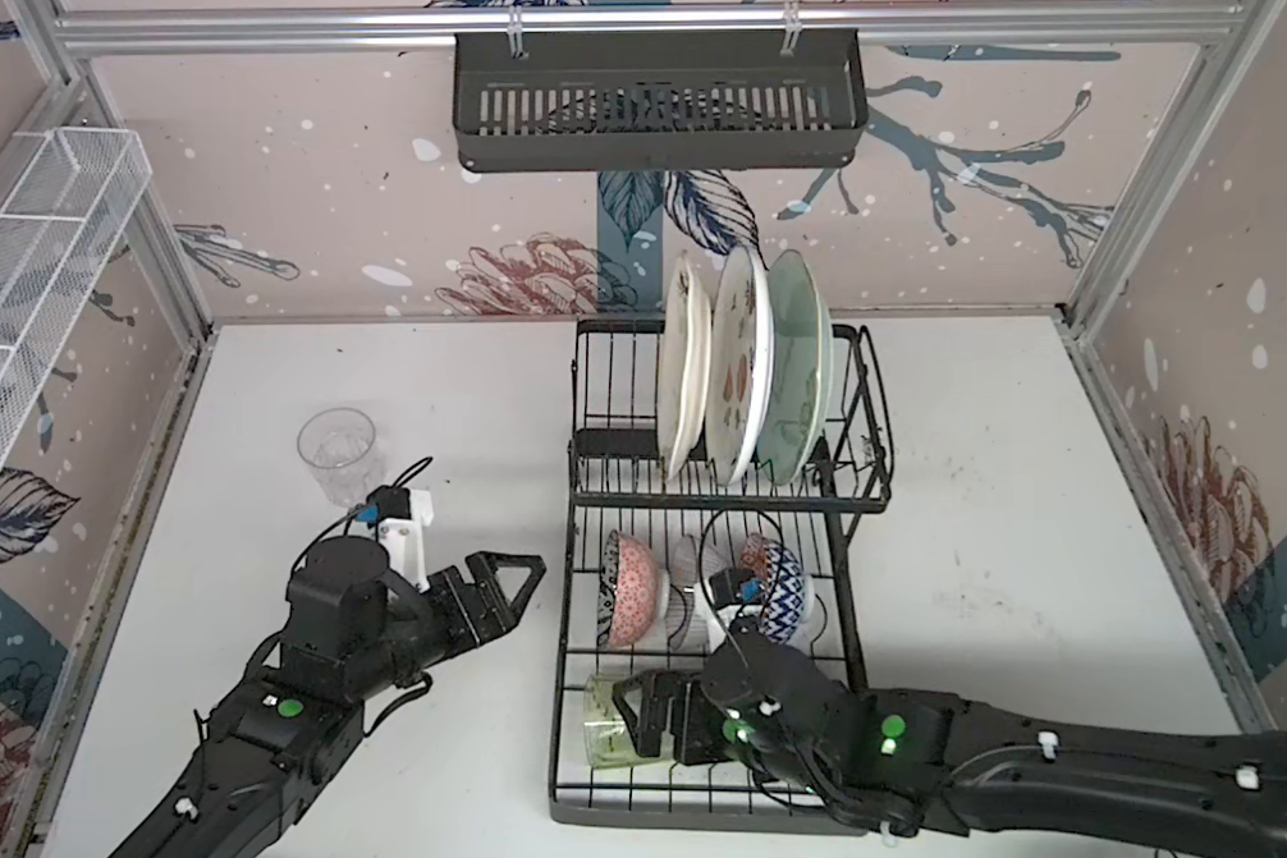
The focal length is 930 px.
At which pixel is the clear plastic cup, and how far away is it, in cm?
(343, 446), 106.7 cm
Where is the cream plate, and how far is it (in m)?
(683, 370), 0.694 m
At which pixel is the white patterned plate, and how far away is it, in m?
(745, 414), 0.691 m
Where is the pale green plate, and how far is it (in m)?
(798, 407), 0.711 m
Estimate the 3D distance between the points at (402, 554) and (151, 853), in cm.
29.1
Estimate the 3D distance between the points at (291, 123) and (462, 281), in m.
0.289
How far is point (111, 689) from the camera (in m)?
0.915
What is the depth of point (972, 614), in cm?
95.9
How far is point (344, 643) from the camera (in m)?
0.630
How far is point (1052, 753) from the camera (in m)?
0.523
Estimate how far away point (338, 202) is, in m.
1.136
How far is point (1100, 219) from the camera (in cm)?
116.5
